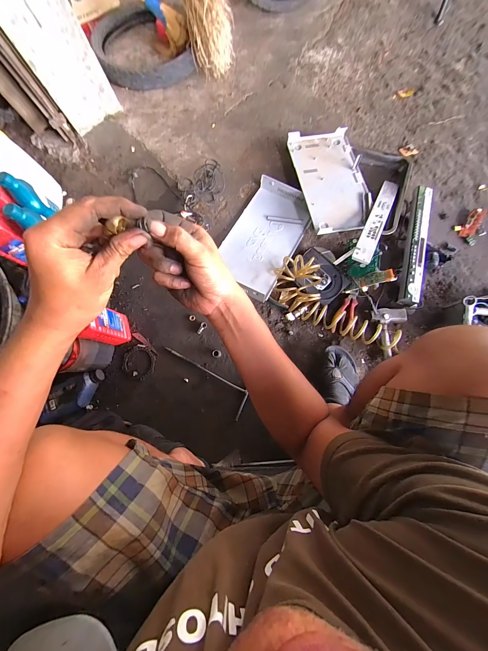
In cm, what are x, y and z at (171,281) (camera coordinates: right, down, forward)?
(-8.9, -5.4, 29.2)

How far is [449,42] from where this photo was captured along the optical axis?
1007 mm

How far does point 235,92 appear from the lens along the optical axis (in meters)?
1.02

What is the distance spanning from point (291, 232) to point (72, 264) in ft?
2.49

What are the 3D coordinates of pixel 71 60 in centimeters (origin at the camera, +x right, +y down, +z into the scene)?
(-58.7, -90.2, 80.8)

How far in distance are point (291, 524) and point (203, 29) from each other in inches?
58.34

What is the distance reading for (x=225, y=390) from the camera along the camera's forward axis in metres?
0.75

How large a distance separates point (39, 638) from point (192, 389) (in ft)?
2.30

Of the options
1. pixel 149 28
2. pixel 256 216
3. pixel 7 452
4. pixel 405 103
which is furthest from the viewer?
pixel 149 28

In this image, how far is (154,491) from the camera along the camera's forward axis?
1.011 feet

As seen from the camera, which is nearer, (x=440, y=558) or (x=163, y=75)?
(x=440, y=558)

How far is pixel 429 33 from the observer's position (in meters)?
1.02

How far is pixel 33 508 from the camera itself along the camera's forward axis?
23.2 centimetres

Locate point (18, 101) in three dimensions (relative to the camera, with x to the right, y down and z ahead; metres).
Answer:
(-0.834, -0.828, 0.875)

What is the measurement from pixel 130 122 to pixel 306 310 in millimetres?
1072

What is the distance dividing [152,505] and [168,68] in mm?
1502

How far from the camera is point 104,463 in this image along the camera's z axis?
29.4 centimetres

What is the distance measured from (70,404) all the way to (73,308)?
27.57 inches

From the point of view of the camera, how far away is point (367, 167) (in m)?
0.89

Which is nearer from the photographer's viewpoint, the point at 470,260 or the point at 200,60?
the point at 470,260

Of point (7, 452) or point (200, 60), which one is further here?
point (200, 60)

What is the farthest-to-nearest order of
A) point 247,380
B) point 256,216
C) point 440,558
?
1. point 256,216
2. point 247,380
3. point 440,558

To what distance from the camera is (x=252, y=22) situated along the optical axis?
3.570 feet
